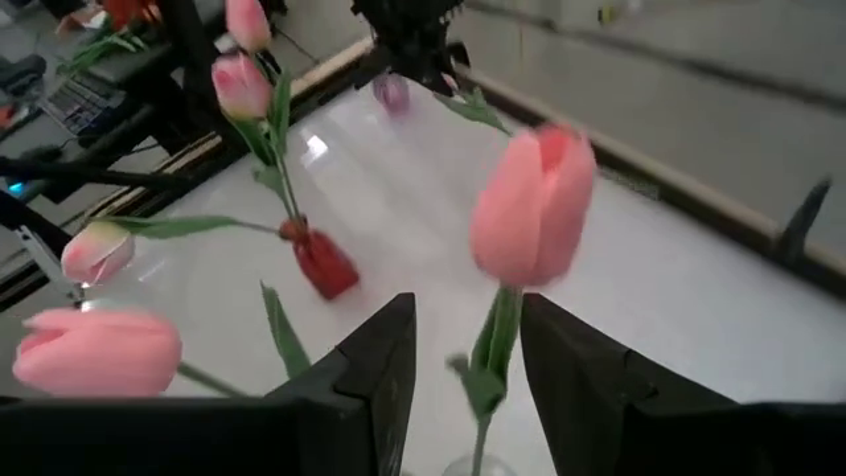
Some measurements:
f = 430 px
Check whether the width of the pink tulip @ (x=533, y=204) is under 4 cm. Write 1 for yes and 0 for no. 1
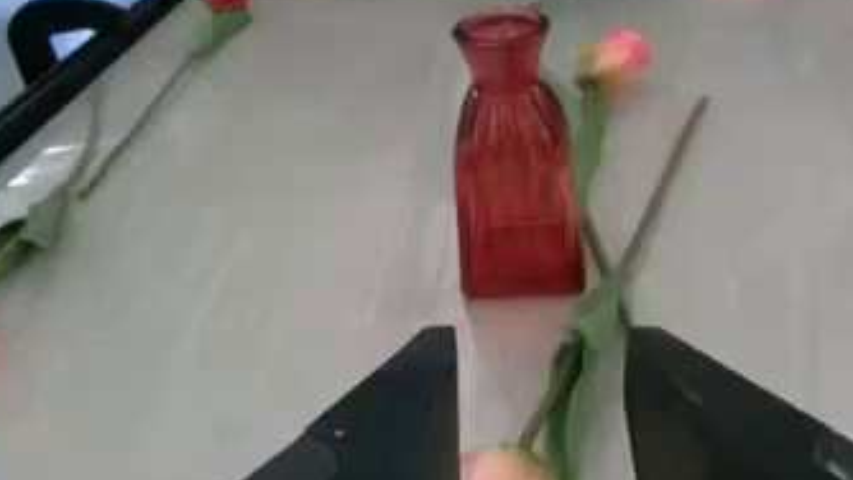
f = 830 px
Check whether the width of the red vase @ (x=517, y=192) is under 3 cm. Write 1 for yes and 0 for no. 0
